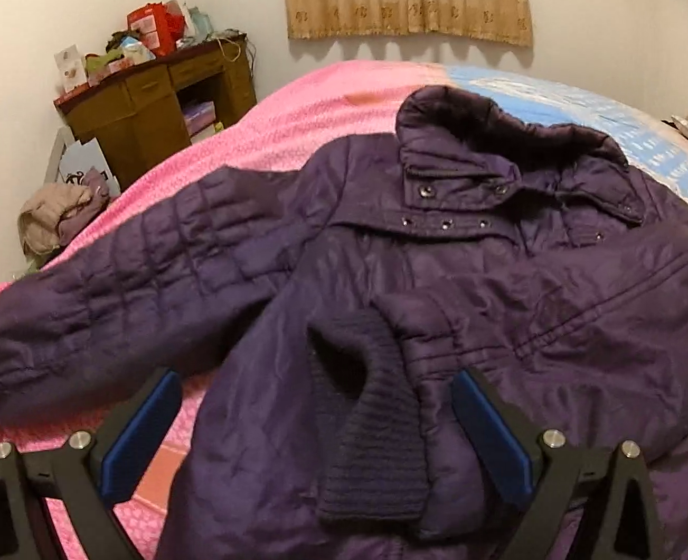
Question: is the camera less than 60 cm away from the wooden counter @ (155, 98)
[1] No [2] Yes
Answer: 1

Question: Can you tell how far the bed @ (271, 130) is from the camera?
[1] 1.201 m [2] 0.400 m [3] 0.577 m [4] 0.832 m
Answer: 2

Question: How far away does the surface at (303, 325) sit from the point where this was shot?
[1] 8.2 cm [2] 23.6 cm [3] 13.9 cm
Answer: 3

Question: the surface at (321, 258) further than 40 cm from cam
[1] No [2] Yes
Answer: 1

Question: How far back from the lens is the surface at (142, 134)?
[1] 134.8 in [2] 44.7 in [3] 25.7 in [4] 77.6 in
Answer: 2

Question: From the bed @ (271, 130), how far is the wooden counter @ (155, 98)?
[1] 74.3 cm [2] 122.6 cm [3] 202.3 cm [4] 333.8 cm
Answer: 2

